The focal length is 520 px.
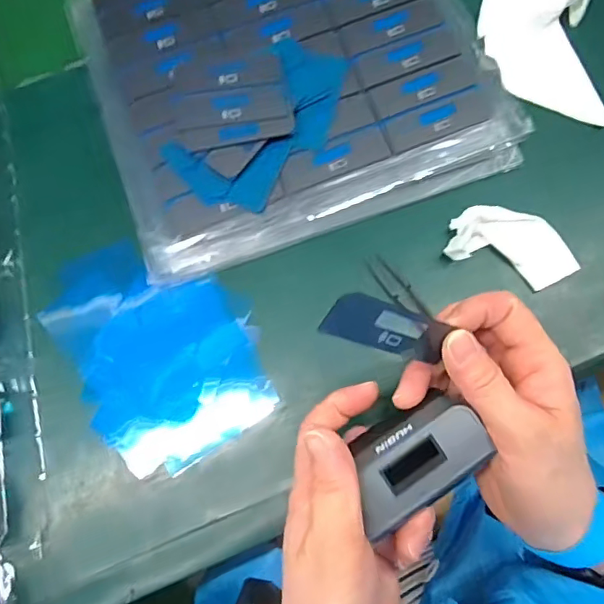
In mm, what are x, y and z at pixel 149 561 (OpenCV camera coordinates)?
(-88, 154, 317)

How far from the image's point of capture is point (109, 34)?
1.277 feet

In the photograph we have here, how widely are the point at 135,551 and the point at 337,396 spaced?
6.43 inches

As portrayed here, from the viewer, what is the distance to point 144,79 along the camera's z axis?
369mm

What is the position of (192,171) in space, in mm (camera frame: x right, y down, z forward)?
(-68, -84, 346)

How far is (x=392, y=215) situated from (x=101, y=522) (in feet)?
0.858

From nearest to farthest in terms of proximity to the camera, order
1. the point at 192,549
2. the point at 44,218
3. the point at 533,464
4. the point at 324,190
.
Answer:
the point at 533,464 → the point at 192,549 → the point at 324,190 → the point at 44,218

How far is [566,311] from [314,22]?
263 mm

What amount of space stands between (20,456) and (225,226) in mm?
189

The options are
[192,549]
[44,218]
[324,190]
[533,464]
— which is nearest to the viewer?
[533,464]

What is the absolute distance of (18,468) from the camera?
1.095 ft

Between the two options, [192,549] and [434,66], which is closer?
[192,549]

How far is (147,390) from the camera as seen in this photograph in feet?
1.114

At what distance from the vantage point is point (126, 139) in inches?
14.25

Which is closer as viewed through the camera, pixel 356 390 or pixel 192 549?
pixel 356 390

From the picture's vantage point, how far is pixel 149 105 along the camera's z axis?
1.174ft

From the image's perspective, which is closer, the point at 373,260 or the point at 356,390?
the point at 356,390

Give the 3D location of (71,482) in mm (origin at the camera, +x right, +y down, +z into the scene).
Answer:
(-137, 110, 330)

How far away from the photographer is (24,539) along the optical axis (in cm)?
32.4

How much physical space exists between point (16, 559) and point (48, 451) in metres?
0.061

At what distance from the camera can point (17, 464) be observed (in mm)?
334

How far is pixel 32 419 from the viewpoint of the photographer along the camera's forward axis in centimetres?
34.3

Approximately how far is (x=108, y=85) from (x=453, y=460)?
0.330 m
